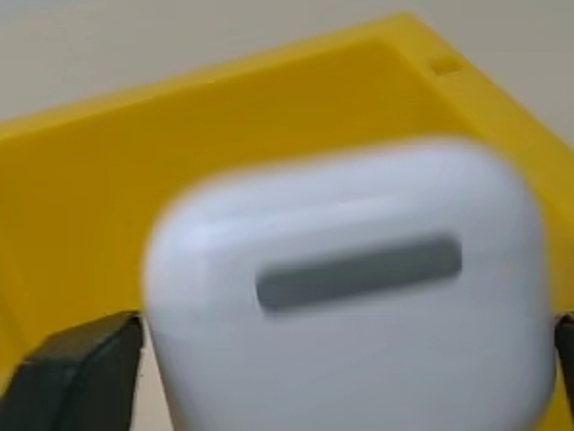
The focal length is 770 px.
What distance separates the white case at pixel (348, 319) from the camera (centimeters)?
8.9 centimeters

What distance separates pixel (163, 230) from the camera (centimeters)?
9.3 centimeters

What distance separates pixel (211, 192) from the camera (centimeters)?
9.6 centimeters

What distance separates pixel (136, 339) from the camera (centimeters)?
9.4 centimeters

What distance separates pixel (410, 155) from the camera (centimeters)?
9.8 centimeters

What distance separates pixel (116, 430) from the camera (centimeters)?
8.1 centimeters

